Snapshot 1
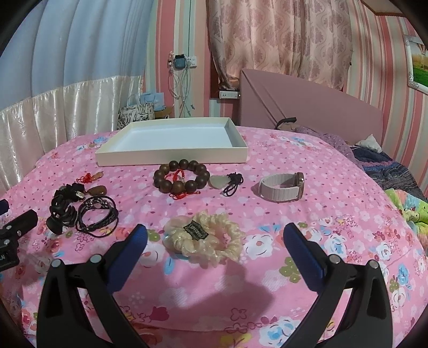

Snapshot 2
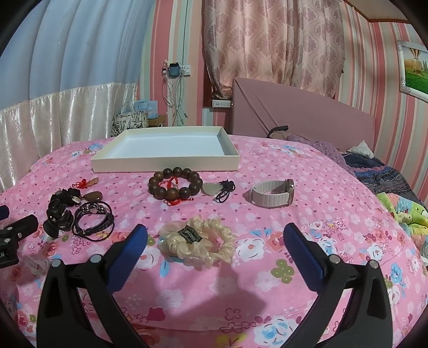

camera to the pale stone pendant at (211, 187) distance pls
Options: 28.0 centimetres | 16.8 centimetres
28.0 centimetres
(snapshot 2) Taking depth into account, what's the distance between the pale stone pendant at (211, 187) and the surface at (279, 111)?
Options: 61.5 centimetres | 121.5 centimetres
121.5 centimetres
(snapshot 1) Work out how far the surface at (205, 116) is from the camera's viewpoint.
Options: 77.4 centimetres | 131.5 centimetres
131.5 centimetres
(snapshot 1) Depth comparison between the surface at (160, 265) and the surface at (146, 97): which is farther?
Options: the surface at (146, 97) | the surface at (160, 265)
the surface at (146, 97)
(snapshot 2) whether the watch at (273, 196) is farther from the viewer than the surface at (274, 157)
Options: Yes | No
No
